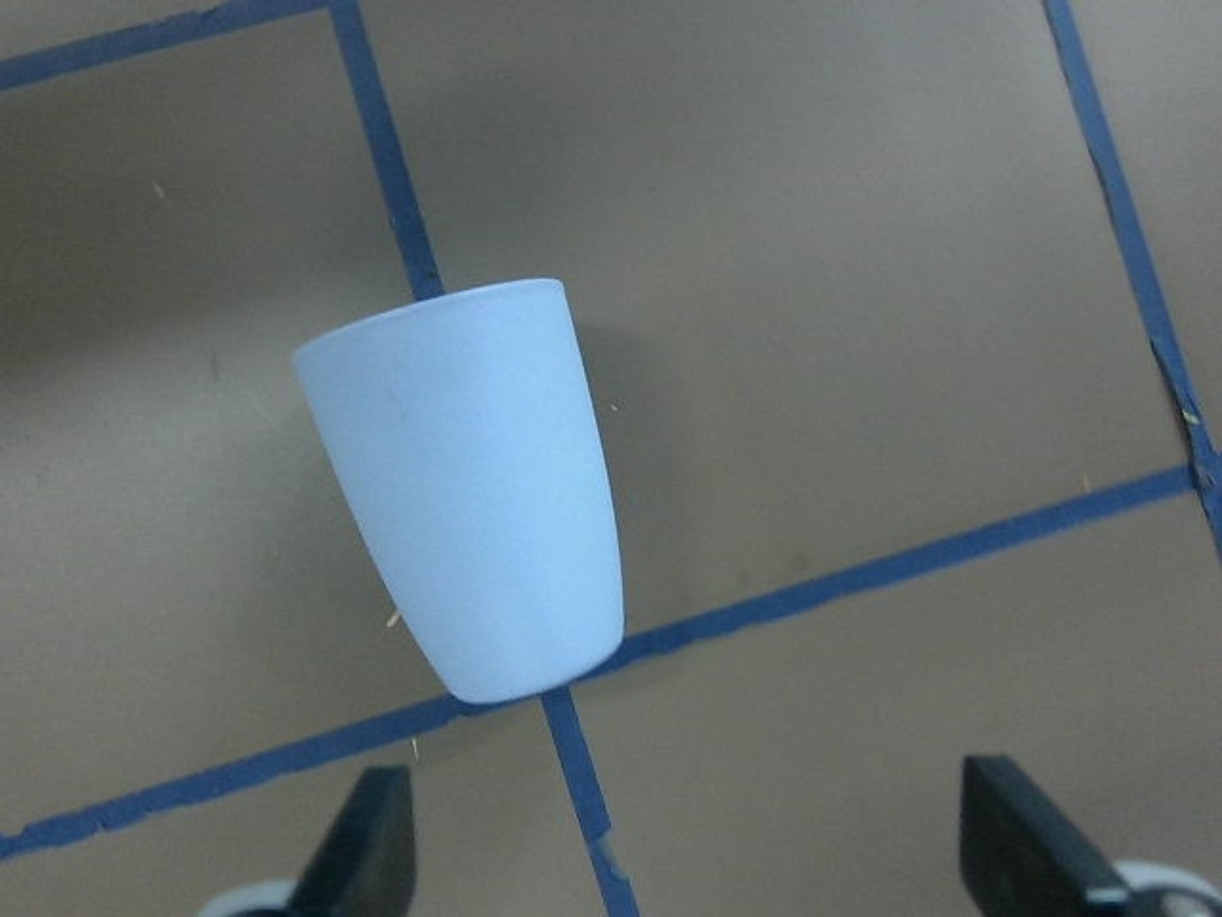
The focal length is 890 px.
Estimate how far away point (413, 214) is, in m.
0.293
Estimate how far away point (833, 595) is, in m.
0.297
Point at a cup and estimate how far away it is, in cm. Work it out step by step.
Location: (451, 409)
Opposite edges: (422, 303), (533, 692)
Span in pixels = sqrt((533 - 422)^2 + (692 - 303)^2) = 405 px
True span: about 10.5 cm
Distance = focal length * true span / span in pixels = 890 * 10.5 / 405 = 23.1 cm
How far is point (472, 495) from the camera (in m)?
0.225
